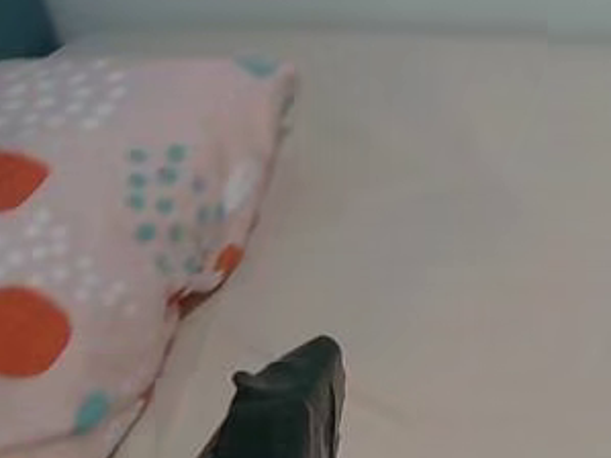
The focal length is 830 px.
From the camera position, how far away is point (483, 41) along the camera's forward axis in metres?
0.89

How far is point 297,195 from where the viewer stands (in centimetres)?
72.2

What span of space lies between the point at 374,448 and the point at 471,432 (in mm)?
58

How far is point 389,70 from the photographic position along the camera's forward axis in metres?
0.86

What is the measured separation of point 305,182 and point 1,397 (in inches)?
13.82

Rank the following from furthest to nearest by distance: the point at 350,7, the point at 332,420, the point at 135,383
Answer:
the point at 350,7
the point at 135,383
the point at 332,420

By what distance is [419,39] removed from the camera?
907mm

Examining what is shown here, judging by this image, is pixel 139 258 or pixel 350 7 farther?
pixel 350 7

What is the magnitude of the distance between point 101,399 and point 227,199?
0.633 ft

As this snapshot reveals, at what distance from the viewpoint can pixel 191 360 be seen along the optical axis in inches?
22.74

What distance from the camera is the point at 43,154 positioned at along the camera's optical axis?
22.16 inches

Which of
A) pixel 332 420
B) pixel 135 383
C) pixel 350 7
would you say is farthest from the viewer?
pixel 350 7

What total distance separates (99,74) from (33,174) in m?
0.13

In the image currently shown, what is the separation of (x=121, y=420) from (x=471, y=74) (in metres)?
0.50

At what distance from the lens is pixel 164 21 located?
1021 millimetres

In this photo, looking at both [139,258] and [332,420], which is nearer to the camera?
[332,420]

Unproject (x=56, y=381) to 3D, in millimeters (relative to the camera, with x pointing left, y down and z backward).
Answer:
(134, 84, -473)

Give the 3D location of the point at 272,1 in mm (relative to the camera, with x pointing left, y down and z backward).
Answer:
(34, -255, -967)

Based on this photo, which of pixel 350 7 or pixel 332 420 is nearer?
pixel 332 420

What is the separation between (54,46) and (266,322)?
59.6 centimetres

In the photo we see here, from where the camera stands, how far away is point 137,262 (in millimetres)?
542

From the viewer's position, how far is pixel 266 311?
60.5 centimetres

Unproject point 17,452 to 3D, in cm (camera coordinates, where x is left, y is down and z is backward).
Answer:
(14.5, 11.5, -44.3)
